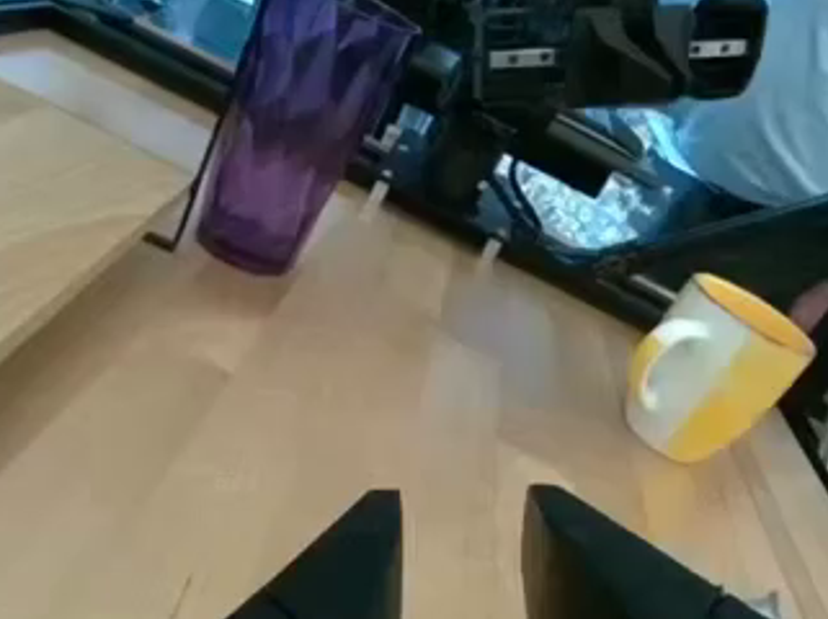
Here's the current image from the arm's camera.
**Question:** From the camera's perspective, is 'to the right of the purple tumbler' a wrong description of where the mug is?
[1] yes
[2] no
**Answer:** 2

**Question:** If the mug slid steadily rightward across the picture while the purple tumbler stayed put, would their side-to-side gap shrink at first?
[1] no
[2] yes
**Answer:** 1

